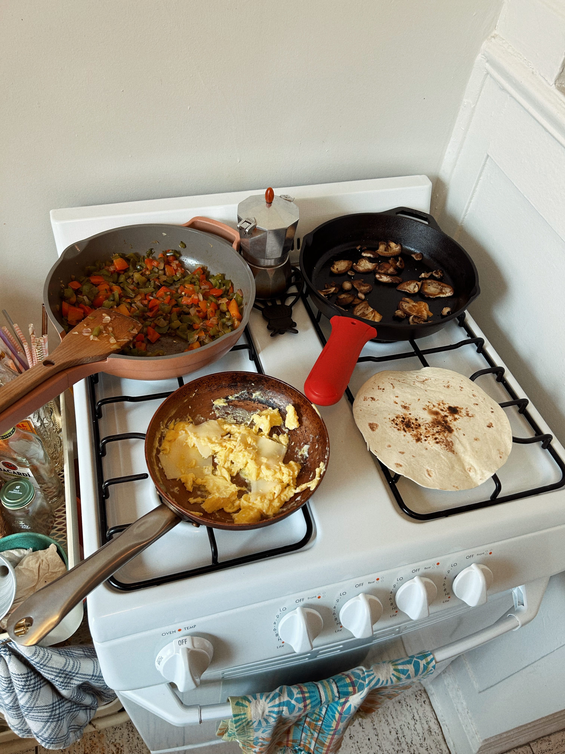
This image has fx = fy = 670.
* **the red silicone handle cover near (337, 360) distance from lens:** 74.9cm
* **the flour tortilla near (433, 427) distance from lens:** 75.7cm
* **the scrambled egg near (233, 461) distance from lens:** 70.5cm
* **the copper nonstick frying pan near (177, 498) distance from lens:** 67.9cm
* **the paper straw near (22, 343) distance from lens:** 91.6cm
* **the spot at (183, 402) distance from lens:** 74.1cm
